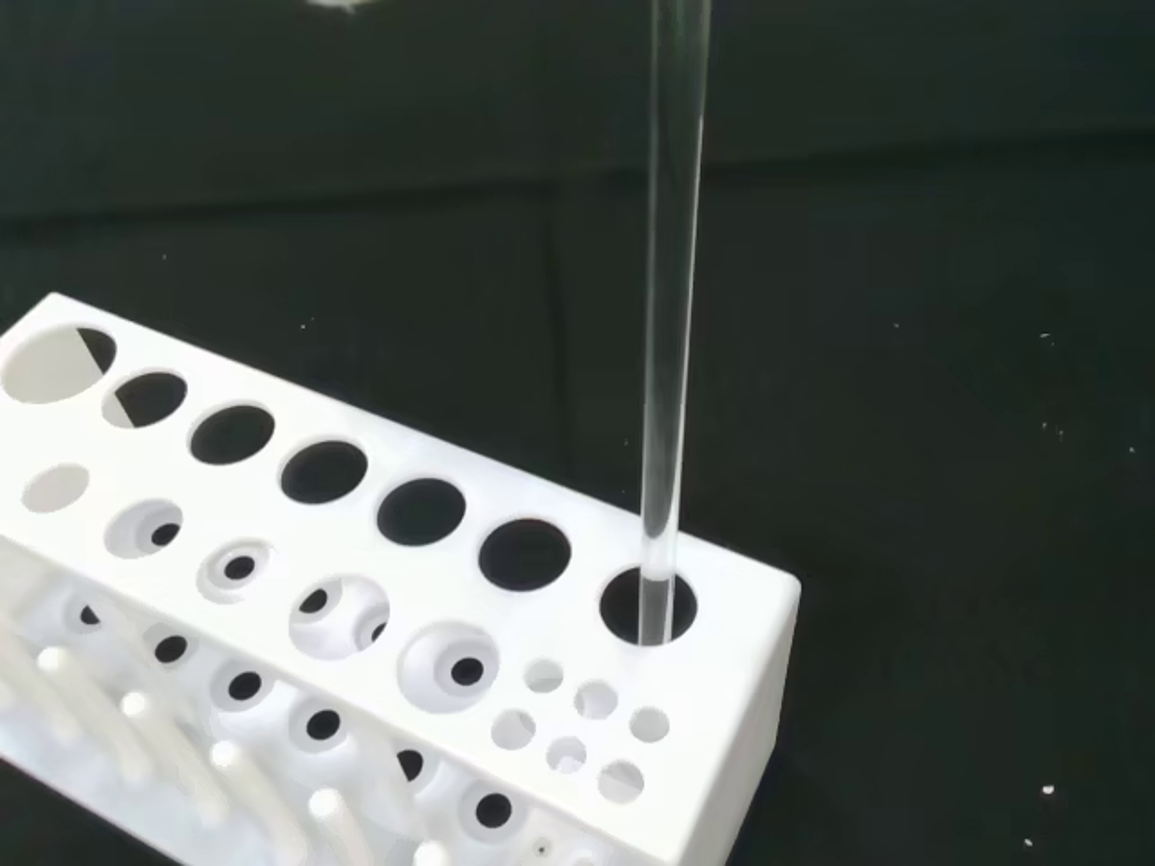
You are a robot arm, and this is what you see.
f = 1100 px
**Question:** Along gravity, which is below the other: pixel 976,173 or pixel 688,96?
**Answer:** Pixel 976,173

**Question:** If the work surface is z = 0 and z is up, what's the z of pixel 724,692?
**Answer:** 3.5 in

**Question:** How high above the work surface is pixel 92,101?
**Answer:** 0.0 in

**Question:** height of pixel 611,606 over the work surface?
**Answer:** 3.3 in

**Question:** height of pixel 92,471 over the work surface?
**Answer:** 3.5 in

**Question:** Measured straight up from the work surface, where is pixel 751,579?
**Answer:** 3.6 in

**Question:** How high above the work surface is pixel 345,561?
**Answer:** 3.5 in

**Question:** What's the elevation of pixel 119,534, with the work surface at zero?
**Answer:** 3.4 in

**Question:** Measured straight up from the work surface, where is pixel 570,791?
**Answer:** 3.6 in

